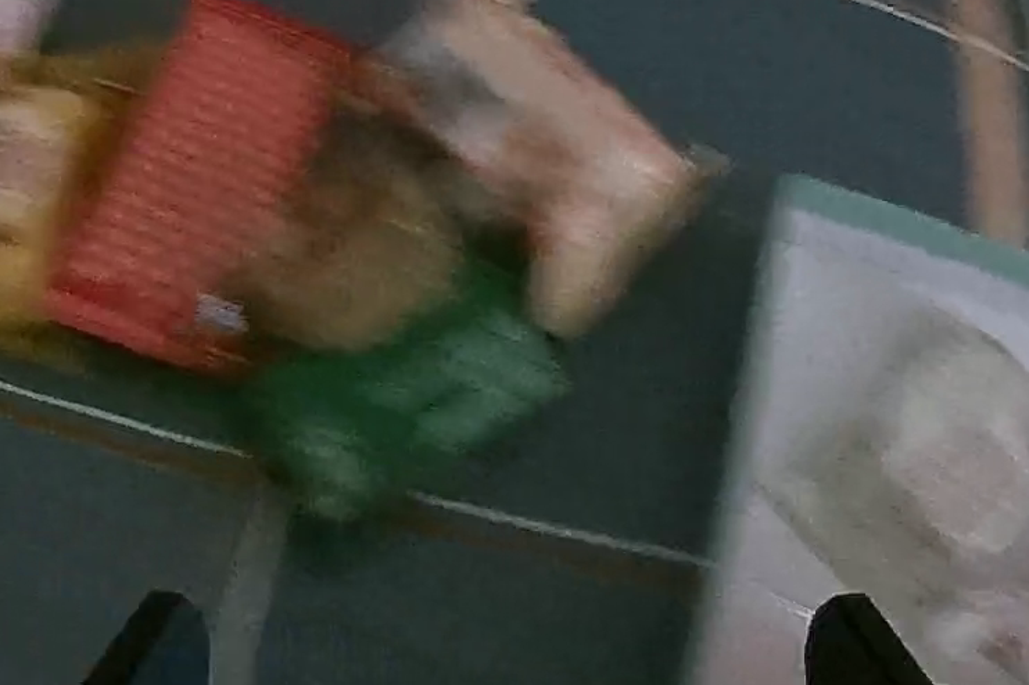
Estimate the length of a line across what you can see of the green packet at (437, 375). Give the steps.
Actual span ~ 7.3 cm
Endpoints: (270, 466), (534, 324)
Span in pixels = sqrt((534 - 270)**2 + (466 - 324)**2) = 300 px
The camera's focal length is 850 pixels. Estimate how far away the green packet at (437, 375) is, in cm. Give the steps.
Depth = focal length * actual span / span in pixels = 850 * 7.3 / 300 = 20.7 cm
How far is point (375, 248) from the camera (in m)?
0.20
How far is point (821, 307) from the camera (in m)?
0.24
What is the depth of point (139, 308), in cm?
21.1
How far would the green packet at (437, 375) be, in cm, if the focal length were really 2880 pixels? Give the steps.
Depth = focal length * actual span / span in pixels = 2880 * 7.3 / 300 = 70.1 cm
